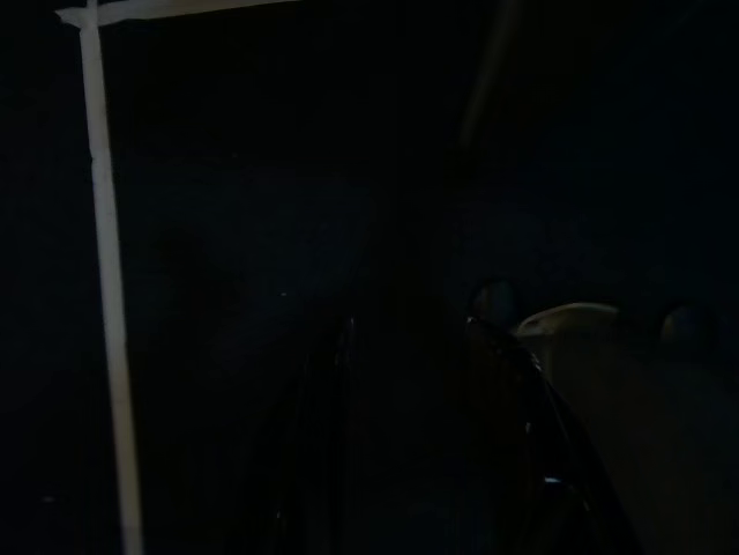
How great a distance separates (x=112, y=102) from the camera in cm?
52.3

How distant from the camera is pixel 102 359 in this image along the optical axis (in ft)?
1.832

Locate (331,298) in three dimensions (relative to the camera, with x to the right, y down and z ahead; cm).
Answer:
(-5.0, 2.6, 55.1)

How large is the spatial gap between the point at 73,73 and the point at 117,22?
2.96 inches

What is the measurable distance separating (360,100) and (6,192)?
42.3 cm

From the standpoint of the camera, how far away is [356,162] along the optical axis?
1.758 feet

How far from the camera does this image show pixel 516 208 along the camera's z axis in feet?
1.771

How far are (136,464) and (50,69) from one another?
0.471 metres

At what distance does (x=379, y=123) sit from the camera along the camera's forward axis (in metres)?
0.531

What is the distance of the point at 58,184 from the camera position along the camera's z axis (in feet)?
1.752

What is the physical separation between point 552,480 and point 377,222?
48.2 cm

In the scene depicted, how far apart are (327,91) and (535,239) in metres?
0.292

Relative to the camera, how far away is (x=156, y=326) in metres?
0.553

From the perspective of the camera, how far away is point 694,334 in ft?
1.729

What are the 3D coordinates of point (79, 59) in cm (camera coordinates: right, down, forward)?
(-33.0, -24.2, 52.0)

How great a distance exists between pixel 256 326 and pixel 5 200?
324 mm

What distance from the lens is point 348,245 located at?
0.542m

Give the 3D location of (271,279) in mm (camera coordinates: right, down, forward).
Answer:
(-120, 3, 549)
